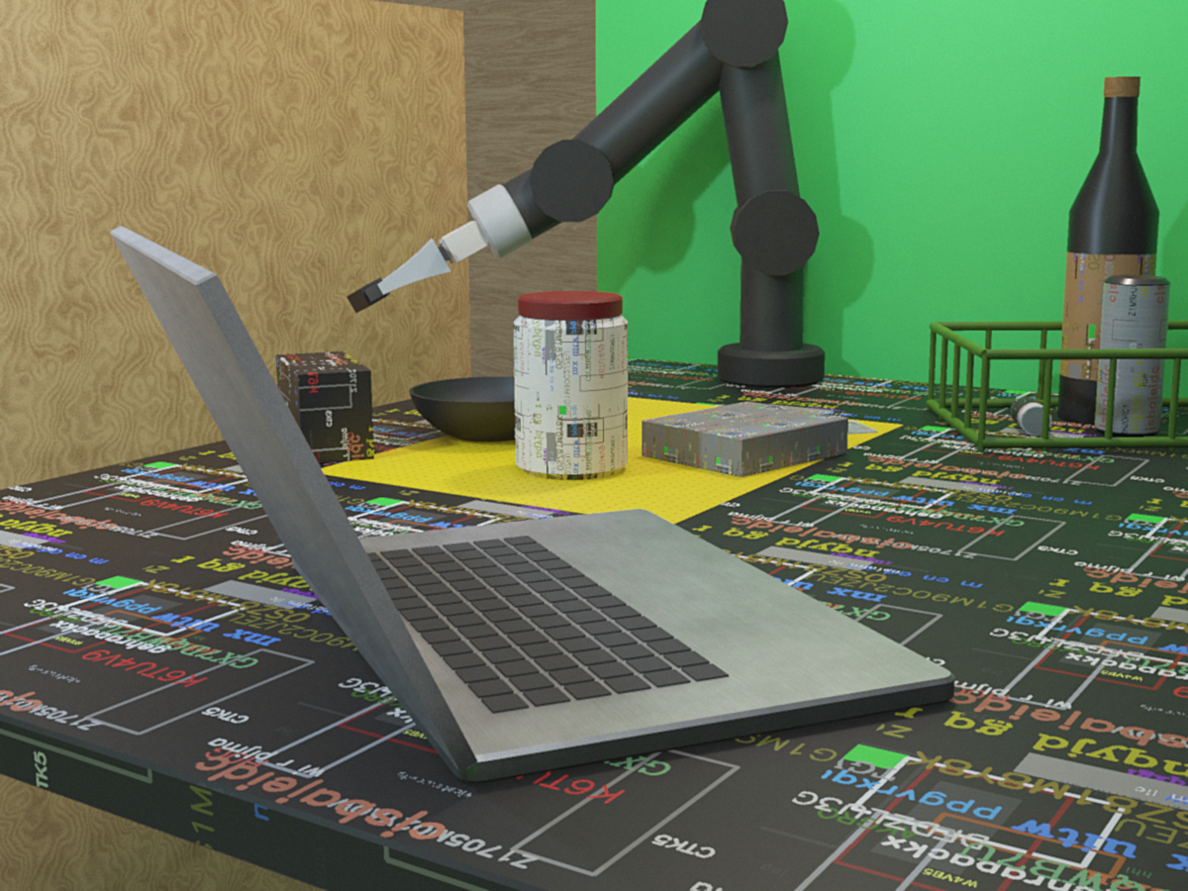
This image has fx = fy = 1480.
A string stretched from the box @ x=744, y=438 to the bottle @ x=1105, y=242 would measure 0.4 meters.
A string stretched from the battery @ x=1028, y=415 to the spot at pixel x=566, y=707 would measure 0.8 meters.
A string stretched from the spot at pixel x=500, y=742 to the spot at pixel x=152, y=87 would measure 1.0 meters.
A string stretched from the spot at pixel x=529, y=188 to the spot at pixel x=750, y=155 would measure 0.2 meters.
